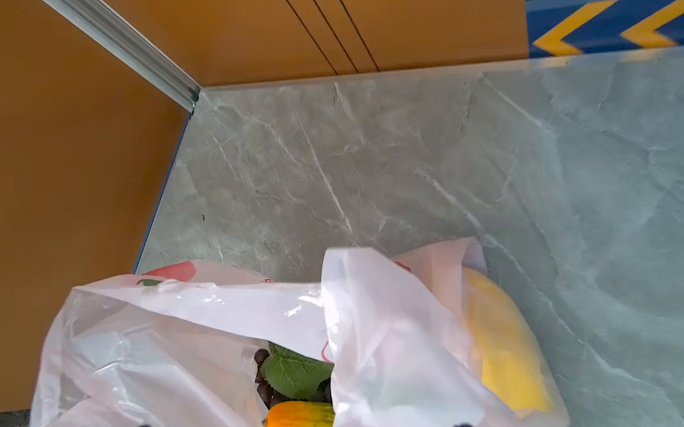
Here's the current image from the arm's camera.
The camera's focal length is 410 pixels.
distance camera to point (579, 28) ... 47.0 centimeters
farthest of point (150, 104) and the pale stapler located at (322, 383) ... pale stapler not found
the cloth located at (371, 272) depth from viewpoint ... not found
the yellow fruit located at (503, 359) z distance from camera ... 34.3 centimeters
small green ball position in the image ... small green ball not found
